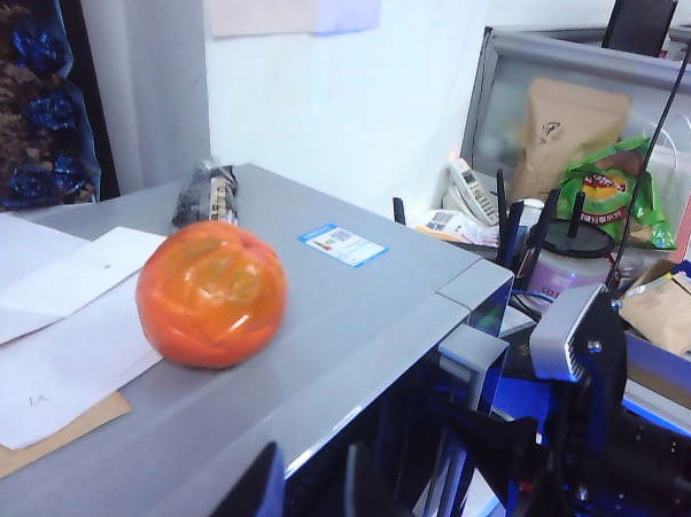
Input: Q: lateral offset of the small round bright orange fruit at (210, 296) from the end effector's fingertips.
Output: Left: 6.7 centimeters.
Input: left or right for the white paper sheet at (44, 296)
Output: Left.
Input: tcp to the small round bright orange fruit at (210, 296) along the approach axis, how far
Output: Approximately 14.1 centimeters.
